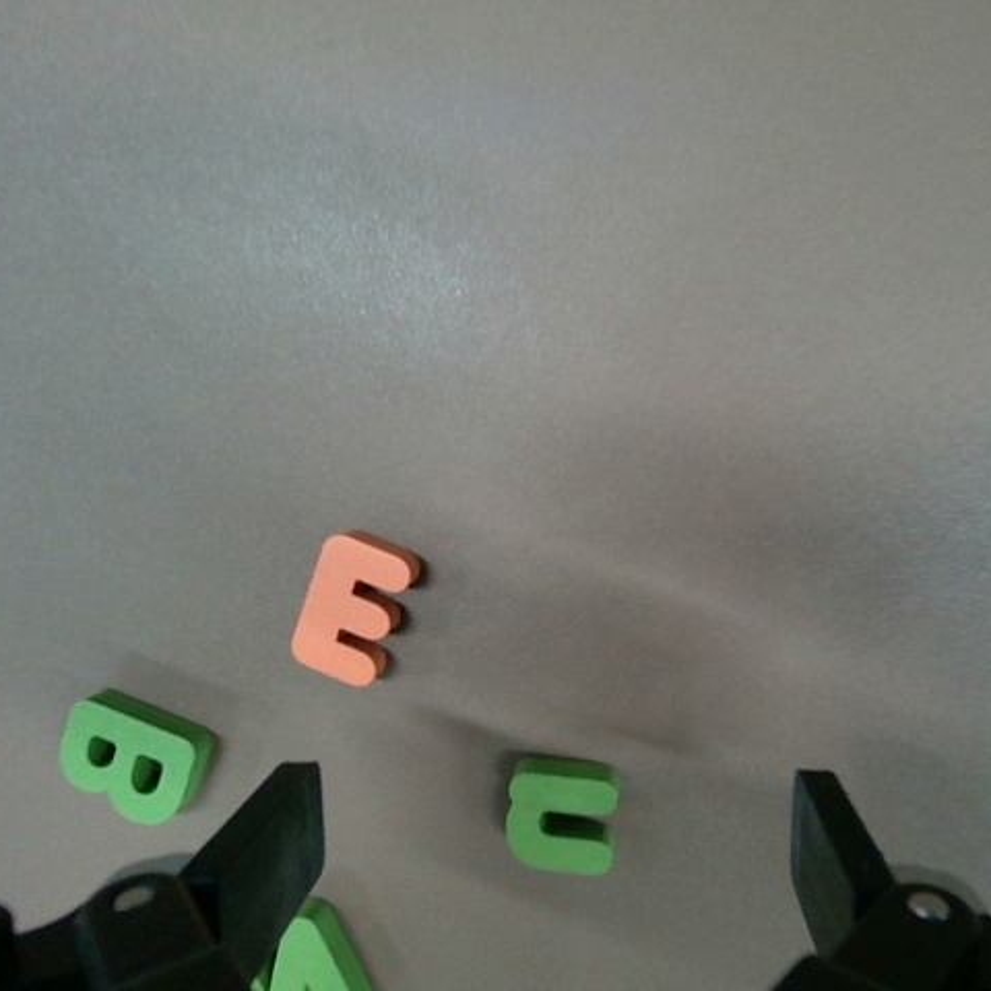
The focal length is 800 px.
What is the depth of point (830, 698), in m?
0.183
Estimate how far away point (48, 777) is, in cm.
19.9
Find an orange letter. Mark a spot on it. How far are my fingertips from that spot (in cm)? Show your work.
Where the fingertips would meet: at (559, 806), depth ~ 16.4 cm
Orange letter: at (347, 614), depth ~ 17.9 cm
Forward = object depth - fingertip depth = 17.9 - 16.4 = 1.5 cm
Right of the fingertips ~ -4.8 cm
Down from the fingertips ~ -3.8 cm
Distance = sqrt(forward**2 + right**2 + down**2) = sqrt(1.5**2 + (-4.8)**2 + (-3.8)**2) = 6.3 cm
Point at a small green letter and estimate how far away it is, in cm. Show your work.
Pixel: (133, 752)
Opposite edges: (64, 732), (198, 785)
Size in pixels = sqrt((198 - 64)**2 + (785 - 732)**2) = 144 px
Physical size ~ 3.4 cm
Depth = focal length * physical size / size in pixels = 800 * 3.4 / 144 = 18.9 cm
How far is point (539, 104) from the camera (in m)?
0.169
